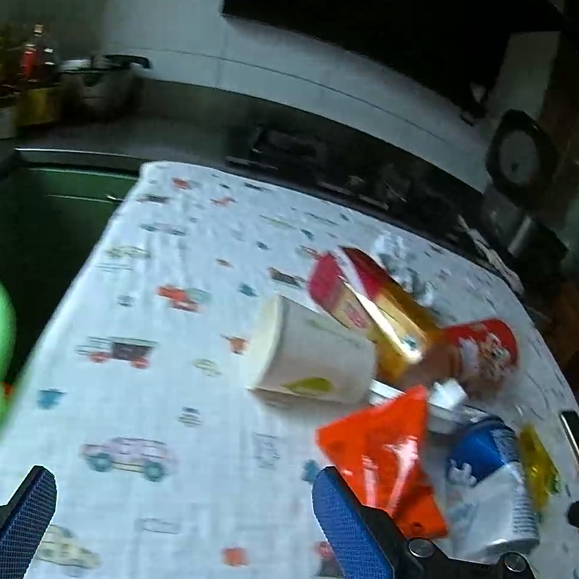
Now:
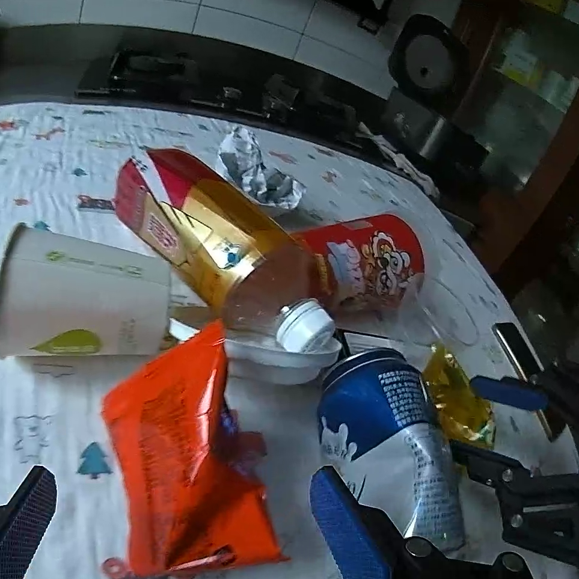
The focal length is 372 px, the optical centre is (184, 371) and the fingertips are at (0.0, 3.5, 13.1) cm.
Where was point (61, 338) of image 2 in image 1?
[306, 382]
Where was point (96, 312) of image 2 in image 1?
[333, 368]
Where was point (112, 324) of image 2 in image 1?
[340, 378]
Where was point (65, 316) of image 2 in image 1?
[315, 367]
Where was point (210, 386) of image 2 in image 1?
[417, 430]
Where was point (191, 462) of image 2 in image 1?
[398, 481]
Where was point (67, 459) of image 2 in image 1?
[293, 470]
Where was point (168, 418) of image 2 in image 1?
[383, 450]
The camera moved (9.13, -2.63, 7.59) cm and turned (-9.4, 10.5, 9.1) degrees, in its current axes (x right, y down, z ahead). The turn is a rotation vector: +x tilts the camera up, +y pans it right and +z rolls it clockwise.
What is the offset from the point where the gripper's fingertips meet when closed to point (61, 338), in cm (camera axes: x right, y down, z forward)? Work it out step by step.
In image 1: (306, 382)
Lens distortion: small
Corrected for the turn = (306, 382) rotated by (9.4, -10.5, -9.1) degrees = (231, 308)
Shift in x = 231 - 61 = 170 px
Pixels from centre = 231 - 184 = 47 px
Depth = (focal length * move right - pixels from centre * move ahead) / shift = (372 * 9.13 - 47 * 7.59) / 170 = (3396.36 - 356.73) / 170 = 3039.63 / 170 = 17.9 cm
Right of the camera: about -6.2 cm
Down from the camera: about -1.7 cm
From the fingertips = (right, down, depth) - fingertips = (-6.2, -1.7, 17.9) - (0.0, 3.5, 13.1) = (-6.2, -5.2, 4.8) cm
Between the fingers? no
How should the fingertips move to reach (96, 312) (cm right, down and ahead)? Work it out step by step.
In image 1: (333, 368)
Lens distortion: too large to triangulate
Depth by eye: about 16.7 cm
Right of the camera: about -4.1 cm
Down from the camera: about -2.7 cm
From the fingertips = (right, down, depth) - fingertips = (-4.1, -2.7, 16.7) - (0.0, 3.5, 13.1) = (-4.1, -6.2, 3.6) cm
Between the fingers? no
